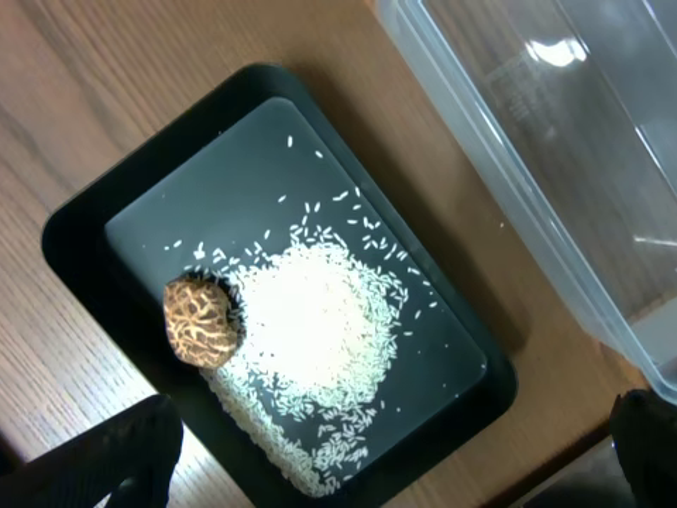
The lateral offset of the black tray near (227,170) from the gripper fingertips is 12 centimeters left.
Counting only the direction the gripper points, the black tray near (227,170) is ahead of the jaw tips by 24 centimeters.
